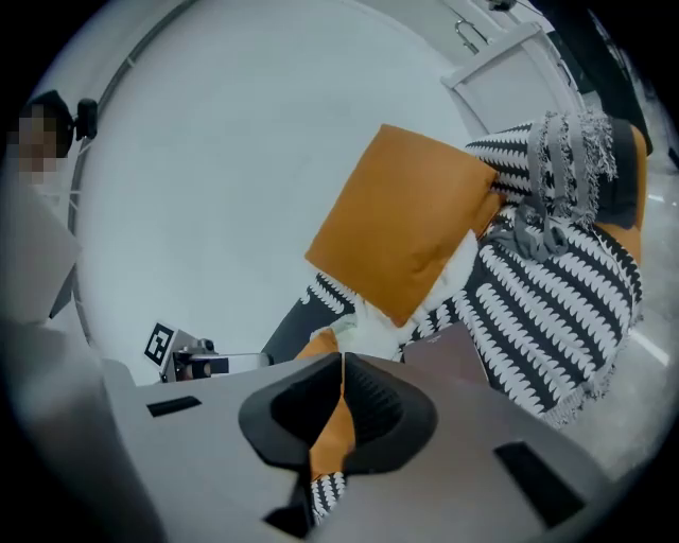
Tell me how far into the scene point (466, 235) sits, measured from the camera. That's 36.9 cm.
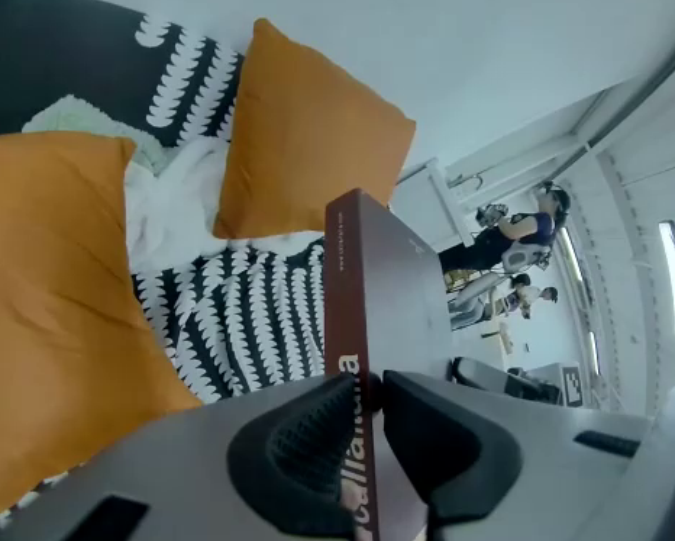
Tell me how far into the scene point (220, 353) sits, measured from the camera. That's 37.9 cm.
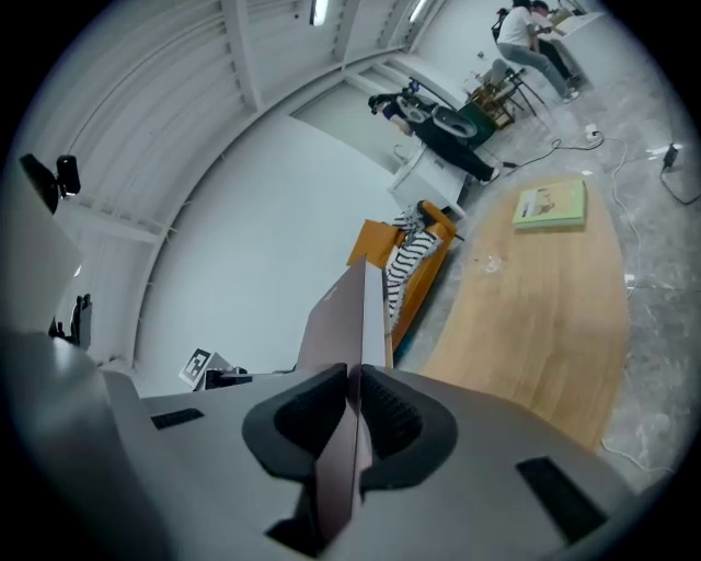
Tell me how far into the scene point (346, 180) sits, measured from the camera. That's 174.1 cm.
